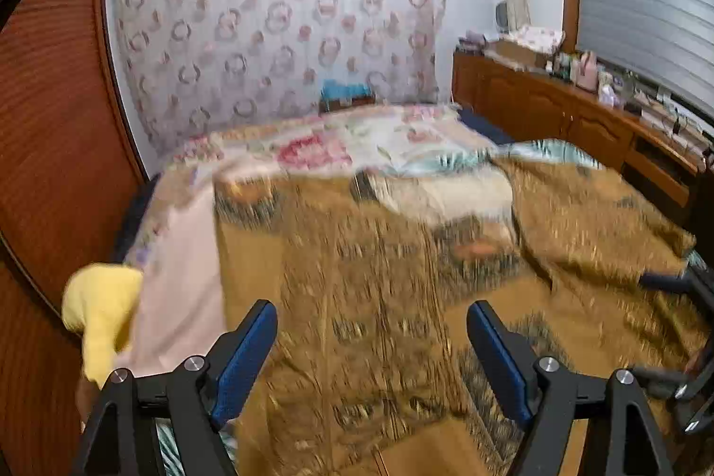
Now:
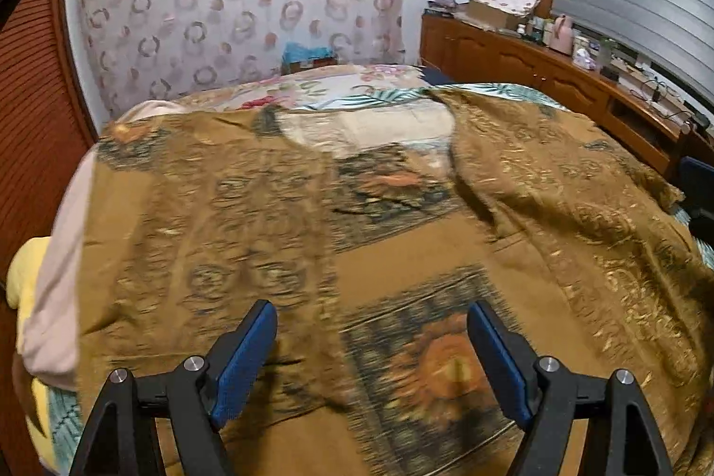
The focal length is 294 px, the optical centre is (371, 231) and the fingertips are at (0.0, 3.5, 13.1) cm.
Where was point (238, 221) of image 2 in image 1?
[366, 282]
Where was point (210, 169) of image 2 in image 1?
[329, 234]
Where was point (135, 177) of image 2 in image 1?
[263, 238]
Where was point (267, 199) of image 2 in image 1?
[386, 264]
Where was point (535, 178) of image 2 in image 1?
[577, 241]
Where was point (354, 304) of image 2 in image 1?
[462, 344]
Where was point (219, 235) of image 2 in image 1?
[353, 294]
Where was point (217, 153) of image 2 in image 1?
[330, 217]
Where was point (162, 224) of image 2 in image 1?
[302, 284]
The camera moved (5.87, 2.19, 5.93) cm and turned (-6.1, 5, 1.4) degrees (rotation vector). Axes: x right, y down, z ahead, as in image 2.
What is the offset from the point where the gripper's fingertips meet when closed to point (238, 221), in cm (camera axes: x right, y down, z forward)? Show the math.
In image 1: (366, 282)
Lens distortion: too large to triangulate
Depth ≈ 16.5 cm
Right of the camera ≈ -8.0 cm
Down from the camera ≈ -0.6 cm
From the fingertips = (right, down, depth) − fingertips = (-8.0, -0.6, 16.5) − (0.0, 3.5, 13.1) = (-8.0, -4.1, 3.4) cm
Between the fingers? no
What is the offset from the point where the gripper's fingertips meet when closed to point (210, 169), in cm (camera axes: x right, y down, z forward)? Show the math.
In image 1: (329, 234)
Lens distortion: too large to triangulate
Depth ≈ 18.6 cm
Right of the camera ≈ -11.6 cm
Down from the camera ≈ -4.5 cm
From the fingertips = (right, down, depth) − fingertips = (-11.6, -4.5, 18.6) − (0.0, 3.5, 13.1) = (-11.6, -8.0, 5.5) cm
Between the fingers? no
